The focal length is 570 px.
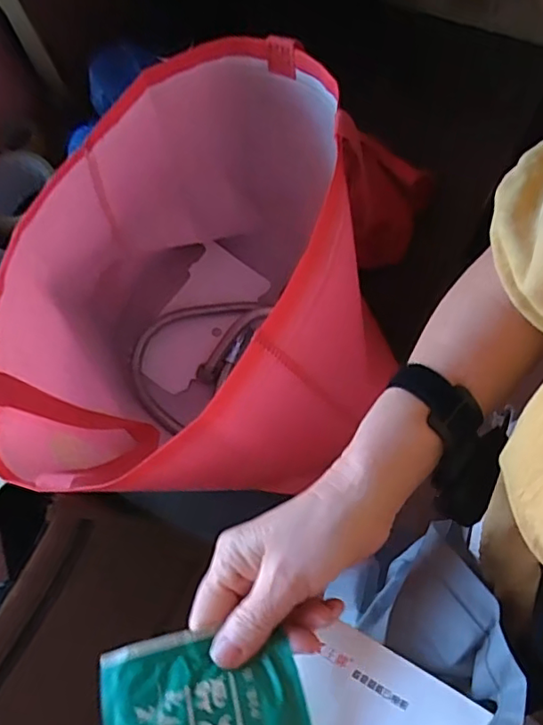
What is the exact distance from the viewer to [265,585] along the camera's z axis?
29.7 centimetres

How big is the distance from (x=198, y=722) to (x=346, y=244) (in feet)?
1.180

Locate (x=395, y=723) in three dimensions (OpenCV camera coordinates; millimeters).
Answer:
(69, 204, 285)

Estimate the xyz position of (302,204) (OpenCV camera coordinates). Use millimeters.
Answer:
(47, -174, 696)

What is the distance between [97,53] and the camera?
0.779m

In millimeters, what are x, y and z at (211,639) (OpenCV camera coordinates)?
(-30, 155, 310)

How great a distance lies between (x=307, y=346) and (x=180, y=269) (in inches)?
13.40

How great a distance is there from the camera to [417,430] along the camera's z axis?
32.2 cm

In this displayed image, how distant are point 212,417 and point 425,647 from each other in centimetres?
20.9

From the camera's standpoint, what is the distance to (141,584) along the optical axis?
79.4 cm

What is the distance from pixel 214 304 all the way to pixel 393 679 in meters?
0.509

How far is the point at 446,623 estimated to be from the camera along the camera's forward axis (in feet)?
1.032

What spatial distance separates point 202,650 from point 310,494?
10.1cm

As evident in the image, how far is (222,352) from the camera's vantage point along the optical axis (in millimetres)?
697

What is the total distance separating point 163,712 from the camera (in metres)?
0.287

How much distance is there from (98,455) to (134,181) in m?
0.264

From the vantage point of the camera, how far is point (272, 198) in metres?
0.690

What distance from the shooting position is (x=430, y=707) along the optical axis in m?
0.284

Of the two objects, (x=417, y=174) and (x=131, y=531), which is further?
(x=131, y=531)
